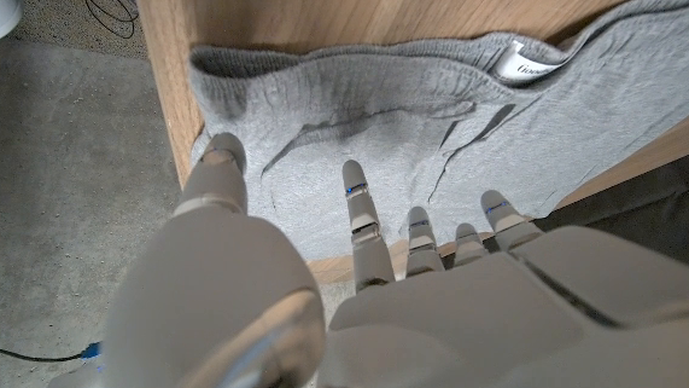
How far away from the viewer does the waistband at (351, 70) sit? The depth is 6.7 inches.
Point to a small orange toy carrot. I don't see any small orange toy carrot in this image.
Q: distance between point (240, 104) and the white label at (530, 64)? I'd say 7.3 inches.
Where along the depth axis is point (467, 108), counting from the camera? Roughly 8.6 inches from the viewpoint.
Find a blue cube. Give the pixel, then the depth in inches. This image doesn't seem to have a blue cube in it.
